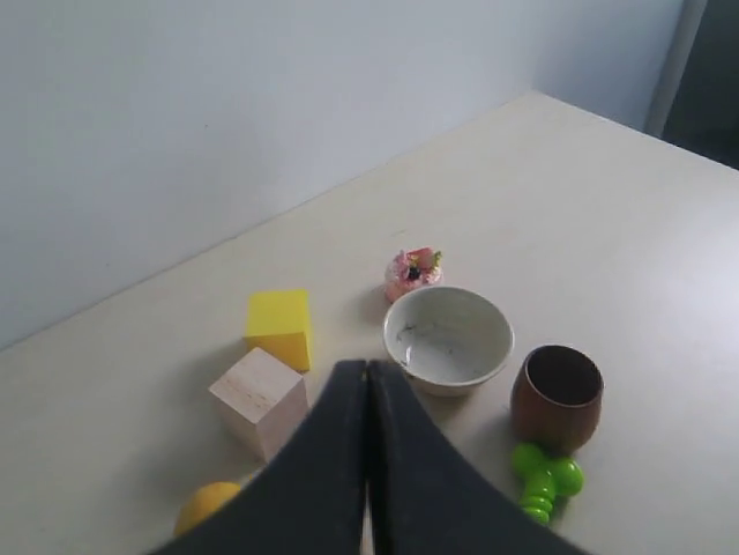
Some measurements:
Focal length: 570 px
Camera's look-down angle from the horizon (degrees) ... 43
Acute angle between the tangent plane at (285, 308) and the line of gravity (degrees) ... 90
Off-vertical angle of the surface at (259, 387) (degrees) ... 89
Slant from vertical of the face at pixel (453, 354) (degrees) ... 87
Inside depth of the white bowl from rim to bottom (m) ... 0.047
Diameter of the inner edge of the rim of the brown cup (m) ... 0.062
